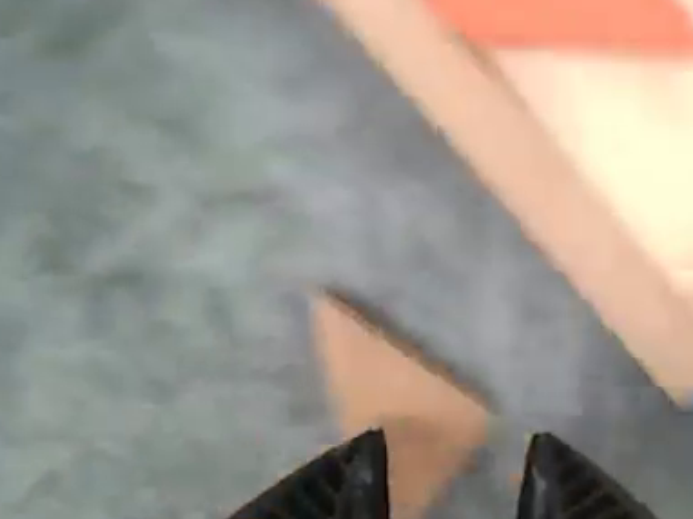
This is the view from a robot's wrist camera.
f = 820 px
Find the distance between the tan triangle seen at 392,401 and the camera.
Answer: around 126 mm
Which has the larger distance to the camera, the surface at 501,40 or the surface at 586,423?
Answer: the surface at 586,423
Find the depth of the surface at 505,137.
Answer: around 115 mm
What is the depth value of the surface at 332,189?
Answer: around 124 mm
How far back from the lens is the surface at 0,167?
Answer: around 122 mm
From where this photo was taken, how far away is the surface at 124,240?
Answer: around 125 mm
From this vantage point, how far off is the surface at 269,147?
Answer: around 122 mm
